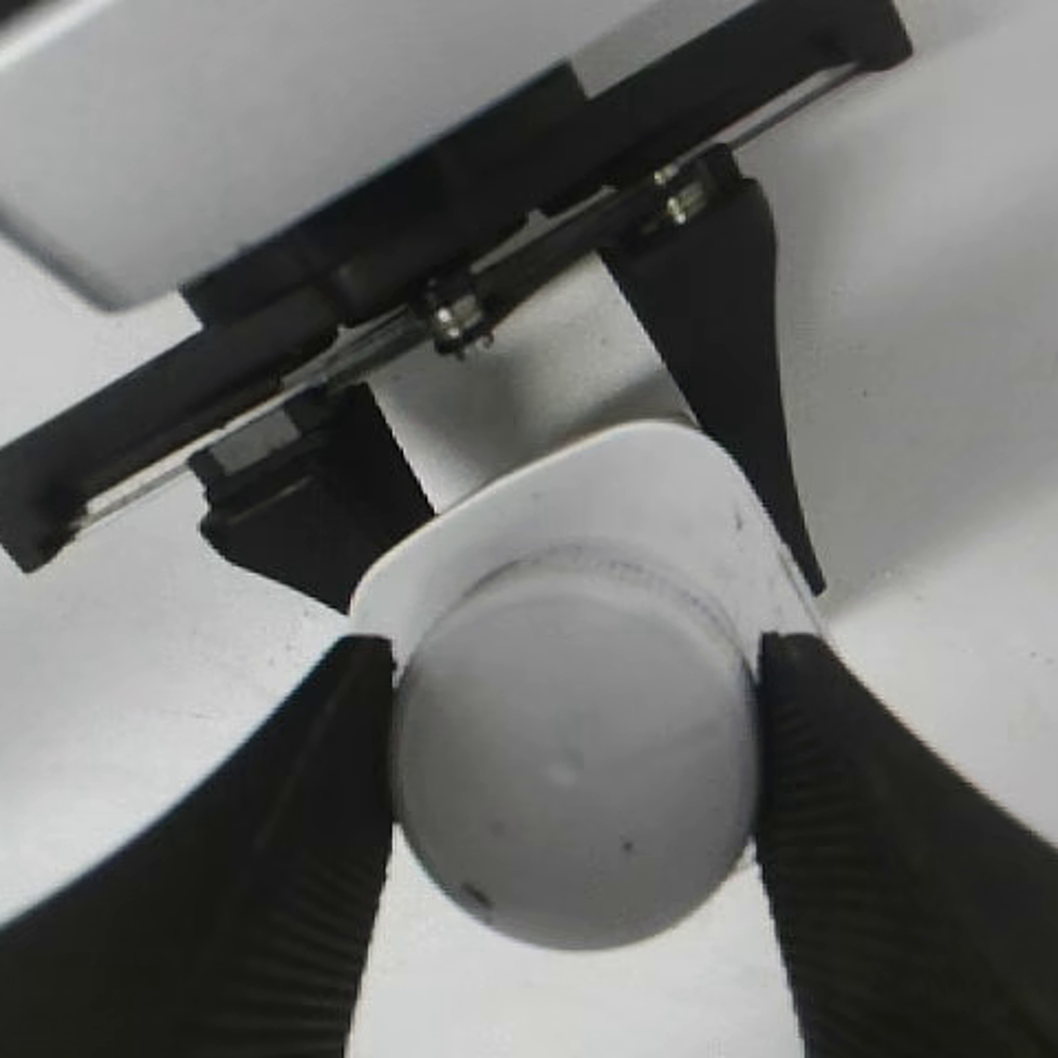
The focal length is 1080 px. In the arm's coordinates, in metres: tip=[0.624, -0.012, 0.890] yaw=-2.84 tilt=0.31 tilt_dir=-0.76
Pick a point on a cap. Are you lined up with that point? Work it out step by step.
Cap: at (571, 781)
Going straight down, the gripper lands at: (579, 715)
Gap right in the image ≈ 0.002 m
Gap up in the image ≈ 0.000 m
Image right, in the arm's axes = (cos(yaw), sin(yaw)) = (cos(-2.84), sin(-2.84)) = (-0.955, -0.297)
Image up, in the arm's axes = (-sin(yaw), cos(yaw)) = (0.297, -0.955)
Move = gap right × image right + gap up × image up = 0.002 × (-0.955, -0.297) + 0.000 × (0.297, -0.955) = (-0.002, -0.001) m
Goal = tip + move = (0.624, -0.012) + (-0.002, -0.001) = (0.622, -0.013) m
Length of the move = √((-0.002)² + (-0.001)²) = 0.002 m
Lined up (within 0.02 m)? 0.002 < 0.02, so yes
